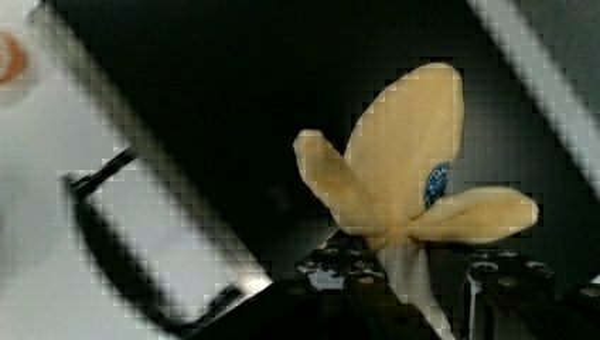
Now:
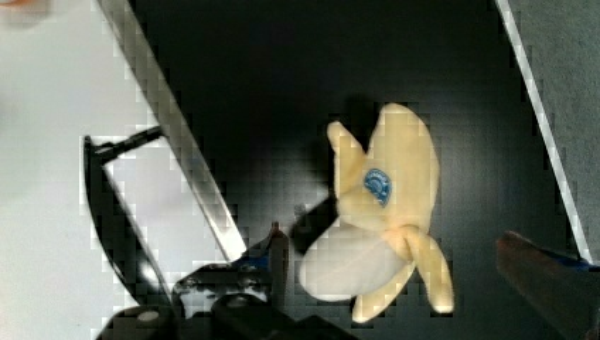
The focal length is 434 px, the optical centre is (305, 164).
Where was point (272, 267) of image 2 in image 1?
on the gripper
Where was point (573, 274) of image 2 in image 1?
on the gripper
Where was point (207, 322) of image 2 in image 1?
on the gripper
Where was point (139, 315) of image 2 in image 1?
on the gripper
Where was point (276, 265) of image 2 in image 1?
on the gripper
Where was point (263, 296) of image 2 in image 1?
on the gripper
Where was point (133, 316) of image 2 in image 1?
on the gripper
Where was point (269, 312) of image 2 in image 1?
on the gripper
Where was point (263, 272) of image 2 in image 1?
on the gripper
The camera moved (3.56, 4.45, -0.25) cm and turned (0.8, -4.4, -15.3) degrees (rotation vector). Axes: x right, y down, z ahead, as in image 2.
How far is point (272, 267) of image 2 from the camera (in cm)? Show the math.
Match in image 1: it moves with the camera, so can't triangulate
Estimated depth ≈ 12.2 cm
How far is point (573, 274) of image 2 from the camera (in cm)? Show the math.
Match in image 1: it moves with the camera, so can't triangulate
Estimated depth ≈ 12.3 cm
